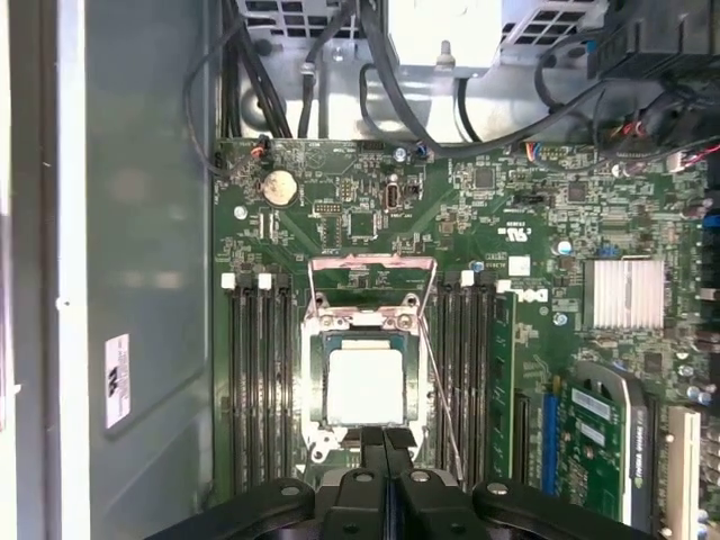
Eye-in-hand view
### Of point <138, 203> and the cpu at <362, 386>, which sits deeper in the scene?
The cpu at <362, 386>.

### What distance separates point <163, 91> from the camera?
194 mm.

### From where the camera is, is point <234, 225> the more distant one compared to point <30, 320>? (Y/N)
Y.

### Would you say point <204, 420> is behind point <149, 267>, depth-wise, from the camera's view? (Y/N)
Y.

